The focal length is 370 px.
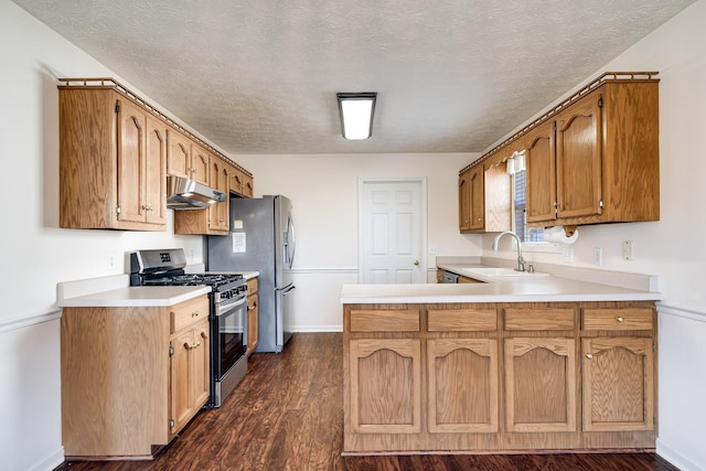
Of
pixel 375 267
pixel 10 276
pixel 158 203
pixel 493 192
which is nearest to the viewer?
pixel 10 276

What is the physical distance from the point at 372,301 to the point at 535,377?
101cm

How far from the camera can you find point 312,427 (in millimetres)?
2412

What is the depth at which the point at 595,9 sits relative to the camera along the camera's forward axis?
72.6 inches

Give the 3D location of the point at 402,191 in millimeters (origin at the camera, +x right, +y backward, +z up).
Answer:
(652, -4891, 586)

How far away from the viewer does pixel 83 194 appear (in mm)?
2062

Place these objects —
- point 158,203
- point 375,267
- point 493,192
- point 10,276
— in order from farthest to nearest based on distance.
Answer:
point 375,267 > point 493,192 > point 158,203 > point 10,276

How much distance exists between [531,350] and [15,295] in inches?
105

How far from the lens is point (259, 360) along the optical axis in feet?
12.3

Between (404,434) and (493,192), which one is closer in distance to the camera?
(404,434)

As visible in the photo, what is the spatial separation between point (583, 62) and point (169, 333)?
307 cm

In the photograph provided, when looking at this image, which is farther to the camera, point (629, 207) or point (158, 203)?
point (158, 203)

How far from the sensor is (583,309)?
6.70 ft

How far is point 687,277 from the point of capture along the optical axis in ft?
6.11

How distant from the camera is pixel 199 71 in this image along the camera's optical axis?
8.11ft

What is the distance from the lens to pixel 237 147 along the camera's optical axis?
4441mm

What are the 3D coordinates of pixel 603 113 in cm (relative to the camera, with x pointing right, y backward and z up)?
(140, -205, 68)

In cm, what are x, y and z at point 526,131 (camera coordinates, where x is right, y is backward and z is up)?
(139, -295, 83)

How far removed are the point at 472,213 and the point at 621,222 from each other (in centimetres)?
206

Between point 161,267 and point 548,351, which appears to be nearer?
point 548,351

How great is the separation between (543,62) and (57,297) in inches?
127

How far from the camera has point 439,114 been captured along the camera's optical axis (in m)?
3.34

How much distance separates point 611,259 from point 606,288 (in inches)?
10.6
